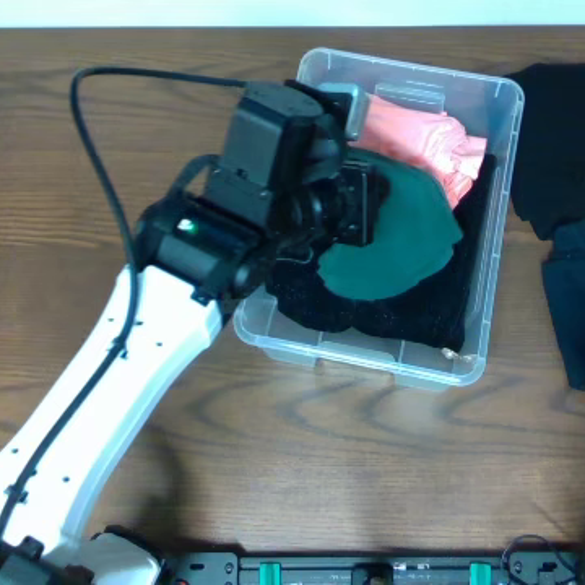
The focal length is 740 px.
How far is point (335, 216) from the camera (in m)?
0.606
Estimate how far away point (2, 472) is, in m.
0.411
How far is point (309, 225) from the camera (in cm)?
58.3
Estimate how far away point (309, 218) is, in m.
0.579
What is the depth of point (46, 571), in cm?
38.7
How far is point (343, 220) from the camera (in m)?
0.619
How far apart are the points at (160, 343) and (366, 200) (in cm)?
22.5
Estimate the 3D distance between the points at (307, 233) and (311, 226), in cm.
0.7
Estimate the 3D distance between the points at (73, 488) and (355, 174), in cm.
32.1
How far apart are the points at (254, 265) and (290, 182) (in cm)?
7.5
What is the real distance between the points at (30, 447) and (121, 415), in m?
0.052
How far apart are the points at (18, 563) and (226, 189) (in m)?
0.266
